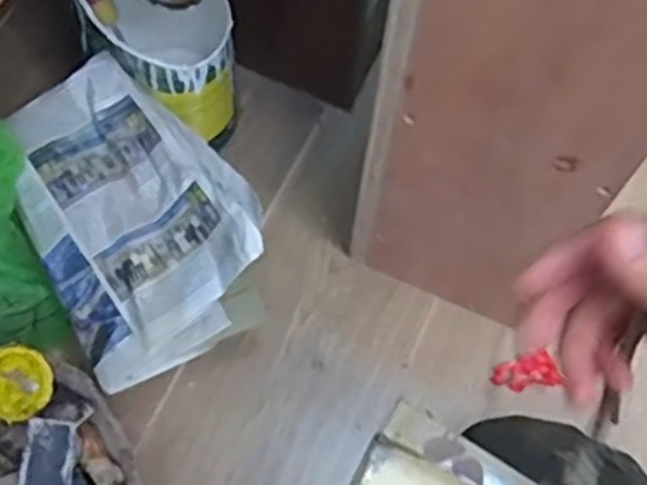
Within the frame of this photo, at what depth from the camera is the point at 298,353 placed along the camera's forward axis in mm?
828

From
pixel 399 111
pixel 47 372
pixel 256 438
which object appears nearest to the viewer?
pixel 399 111

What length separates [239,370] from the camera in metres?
0.810

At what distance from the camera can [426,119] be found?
2.015ft

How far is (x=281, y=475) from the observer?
785 millimetres

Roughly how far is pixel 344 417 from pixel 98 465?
22.9 centimetres

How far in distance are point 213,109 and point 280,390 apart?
11.37 inches

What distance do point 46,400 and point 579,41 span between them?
502mm

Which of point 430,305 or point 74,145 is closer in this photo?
point 74,145

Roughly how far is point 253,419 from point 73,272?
0.215m

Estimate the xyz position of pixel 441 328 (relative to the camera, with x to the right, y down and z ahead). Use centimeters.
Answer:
(11.9, 8.6, 86.3)

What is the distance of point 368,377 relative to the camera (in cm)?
83.0

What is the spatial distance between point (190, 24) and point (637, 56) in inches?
17.23

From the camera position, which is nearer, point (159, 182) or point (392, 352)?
point (159, 182)

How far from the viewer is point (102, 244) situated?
2.423 ft

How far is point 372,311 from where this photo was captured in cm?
86.0

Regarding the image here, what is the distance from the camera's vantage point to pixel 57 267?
74.8 centimetres

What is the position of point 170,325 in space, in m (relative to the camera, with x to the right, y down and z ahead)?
(-0.129, 0.070, 0.716)

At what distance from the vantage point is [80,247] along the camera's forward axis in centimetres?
73.6

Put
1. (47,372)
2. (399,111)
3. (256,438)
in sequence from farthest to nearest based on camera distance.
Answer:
(256,438)
(47,372)
(399,111)

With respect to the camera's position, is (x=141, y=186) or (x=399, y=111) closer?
(x=399, y=111)

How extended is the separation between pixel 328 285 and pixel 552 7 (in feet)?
1.455

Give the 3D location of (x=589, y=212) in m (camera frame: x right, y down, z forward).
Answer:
(0.194, -0.022, 0.626)
